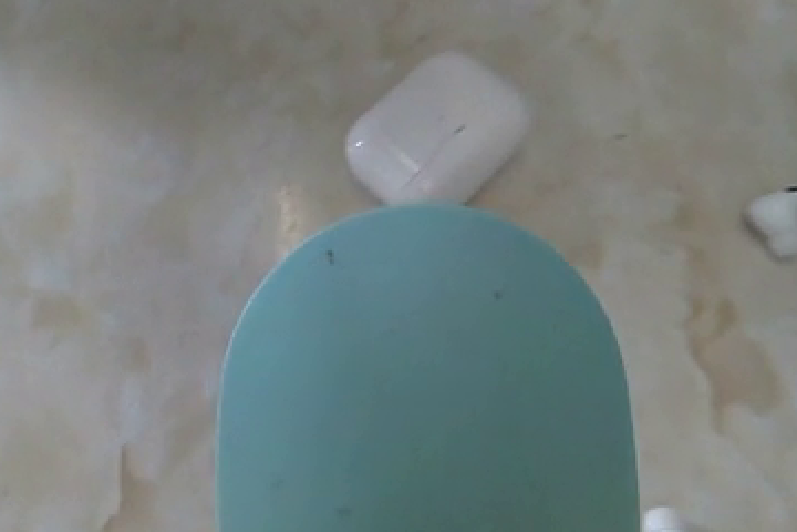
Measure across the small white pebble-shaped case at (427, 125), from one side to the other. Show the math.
Actual size: about 4.3 cm
Edge pixels: (393, 91), (485, 183)
Size in pixels = sqrt((485 - 393)^2 + (183 - 91)^2) = 130 px
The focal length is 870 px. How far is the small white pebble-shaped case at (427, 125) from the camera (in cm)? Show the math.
Depth = focal length * actual size / size in pixels = 870 * 4.3 / 130 = 28.8 cm
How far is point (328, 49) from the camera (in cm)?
31.4
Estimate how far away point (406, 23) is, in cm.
32.1
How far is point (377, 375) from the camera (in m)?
0.080
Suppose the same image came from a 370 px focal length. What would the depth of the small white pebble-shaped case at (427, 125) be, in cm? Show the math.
Depth = focal length * actual size / size in pixels = 370 * 4.3 / 130 = 12.2 cm
